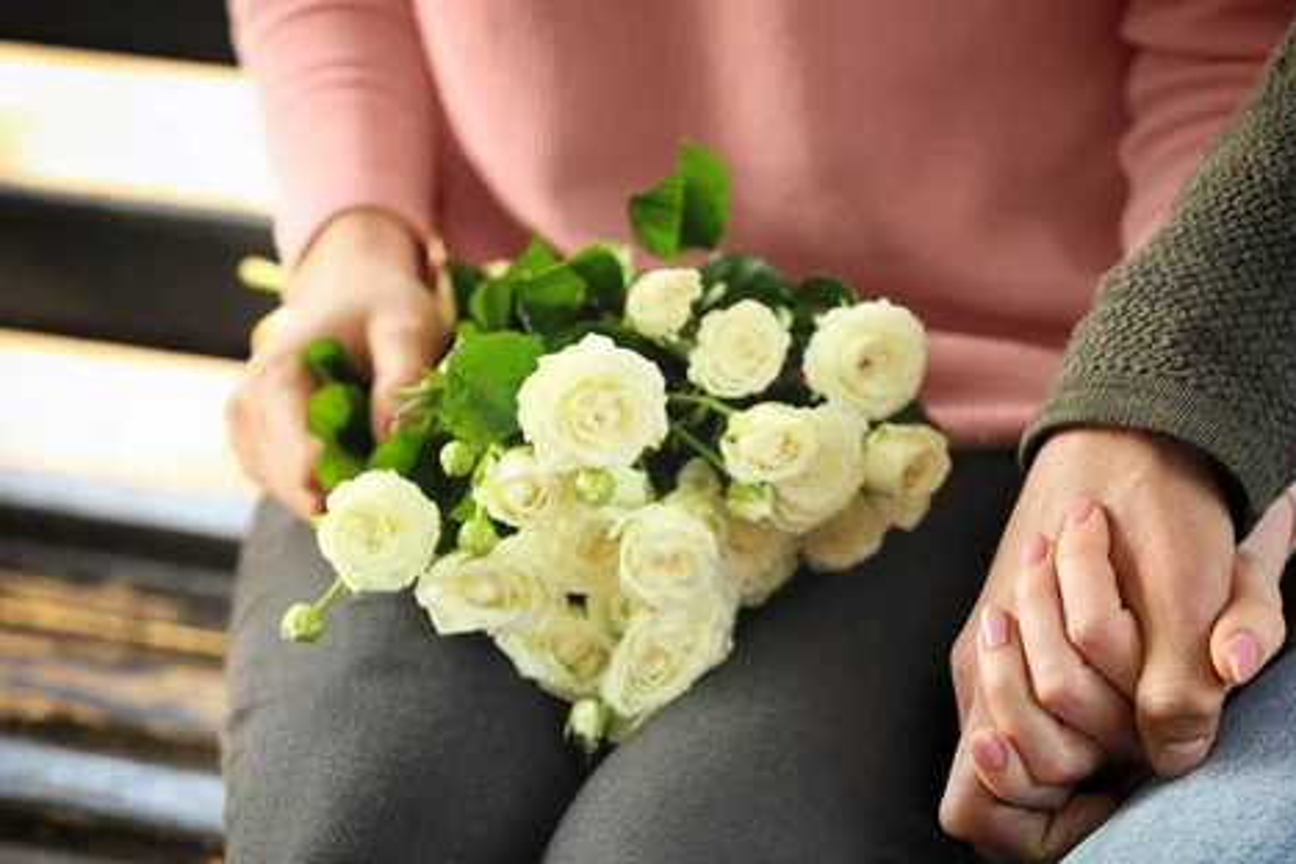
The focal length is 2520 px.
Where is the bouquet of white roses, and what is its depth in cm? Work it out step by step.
Location: (627, 455)
Opposite edges: (283, 621), (920, 361)
Apparent size = √((920 − 283)² + (621 − 361)²) = 688 px
Physical size ≈ 25.5 cm
Depth = focal length × physical size ÷ apparent size = 2520 × 25.5 ÷ 688 = 93.4 cm
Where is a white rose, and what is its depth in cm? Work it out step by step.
Location: (594, 408)
Opposite edges: (519, 419), (663, 397)
Apparent size = √((663 − 519)² + (419 − 397)²) = 146 px
Physical size ≈ 5.1 cm
Depth = focal length × physical size ÷ apparent size = 2520 × 5.1 ÷ 146 = 88.0 cm
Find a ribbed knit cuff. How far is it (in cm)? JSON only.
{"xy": [1175, 422], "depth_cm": 87.2}
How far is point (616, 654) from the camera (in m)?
0.938
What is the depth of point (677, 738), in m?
0.926
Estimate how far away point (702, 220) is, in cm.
95.8
